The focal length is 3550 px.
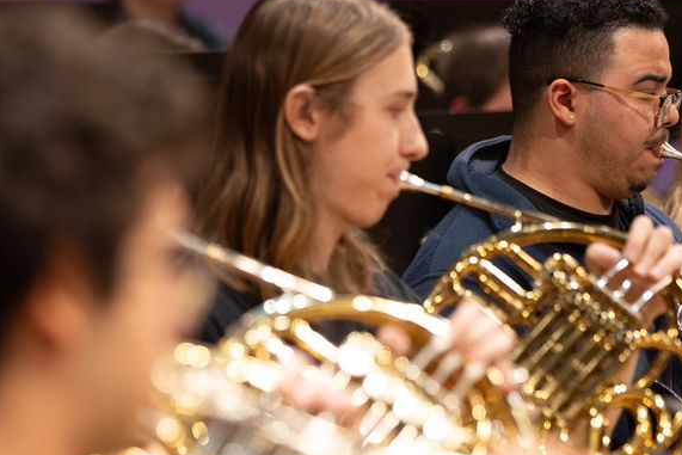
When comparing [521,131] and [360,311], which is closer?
[360,311]

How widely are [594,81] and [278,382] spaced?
2.82 meters

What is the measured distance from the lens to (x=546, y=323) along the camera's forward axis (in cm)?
448

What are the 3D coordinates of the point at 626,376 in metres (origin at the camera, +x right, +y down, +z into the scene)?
(0.37, 0.19, 4.57)

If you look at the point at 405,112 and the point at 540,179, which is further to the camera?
the point at 540,179

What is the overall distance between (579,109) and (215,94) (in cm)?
80

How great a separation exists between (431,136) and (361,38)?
2.05 metres

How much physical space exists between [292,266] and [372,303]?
2.83 ft

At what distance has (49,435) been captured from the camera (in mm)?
2262

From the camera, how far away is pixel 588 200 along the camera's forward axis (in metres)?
5.95

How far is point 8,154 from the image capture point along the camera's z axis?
7.05 feet

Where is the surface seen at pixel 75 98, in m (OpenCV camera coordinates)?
(-0.16, -0.08, 2.21)

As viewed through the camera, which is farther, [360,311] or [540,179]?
[540,179]

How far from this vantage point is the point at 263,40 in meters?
4.60

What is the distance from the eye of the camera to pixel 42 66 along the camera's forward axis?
7.28 ft

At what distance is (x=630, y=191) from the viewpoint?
5974 mm

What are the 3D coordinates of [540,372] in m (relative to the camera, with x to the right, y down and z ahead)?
(0.25, 0.18, 4.40)

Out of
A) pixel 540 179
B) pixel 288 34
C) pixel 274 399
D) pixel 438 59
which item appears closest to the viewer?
pixel 274 399

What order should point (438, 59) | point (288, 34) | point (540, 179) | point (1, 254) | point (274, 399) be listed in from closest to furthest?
point (1, 254)
point (274, 399)
point (288, 34)
point (540, 179)
point (438, 59)

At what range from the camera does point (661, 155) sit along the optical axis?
596 centimetres

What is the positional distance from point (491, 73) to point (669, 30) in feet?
1.83

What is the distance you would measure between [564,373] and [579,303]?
0.11m

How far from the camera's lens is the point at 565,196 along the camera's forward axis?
5.93 metres
